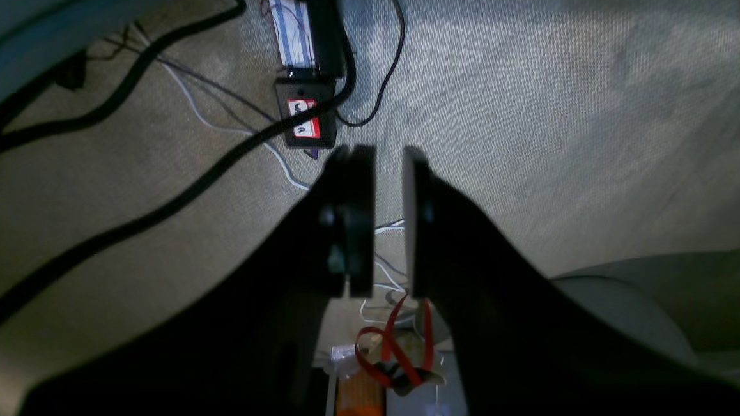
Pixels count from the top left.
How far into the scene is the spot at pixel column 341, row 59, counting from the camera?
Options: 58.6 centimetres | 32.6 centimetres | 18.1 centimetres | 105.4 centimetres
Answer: 58.6 centimetres
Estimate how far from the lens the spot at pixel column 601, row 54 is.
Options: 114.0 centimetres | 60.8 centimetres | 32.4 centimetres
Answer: 60.8 centimetres
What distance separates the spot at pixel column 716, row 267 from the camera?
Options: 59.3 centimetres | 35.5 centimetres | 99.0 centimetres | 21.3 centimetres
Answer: 99.0 centimetres
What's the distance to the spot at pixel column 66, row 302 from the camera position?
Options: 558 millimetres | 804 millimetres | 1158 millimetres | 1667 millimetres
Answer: 1158 millimetres
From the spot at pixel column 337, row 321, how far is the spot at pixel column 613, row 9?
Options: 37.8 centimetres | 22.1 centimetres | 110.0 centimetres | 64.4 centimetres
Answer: 110.0 centimetres
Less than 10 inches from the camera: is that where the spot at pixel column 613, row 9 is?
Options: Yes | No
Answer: No
